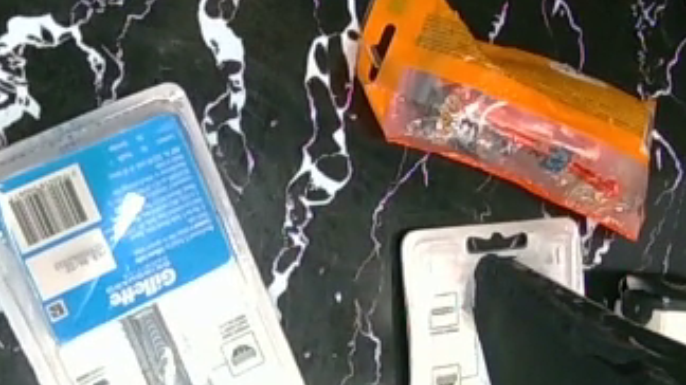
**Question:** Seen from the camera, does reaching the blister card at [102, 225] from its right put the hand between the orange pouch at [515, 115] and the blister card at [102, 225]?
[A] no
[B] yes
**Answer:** [B]

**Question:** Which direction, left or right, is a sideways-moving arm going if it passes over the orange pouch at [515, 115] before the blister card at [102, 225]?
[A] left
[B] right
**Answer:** [A]

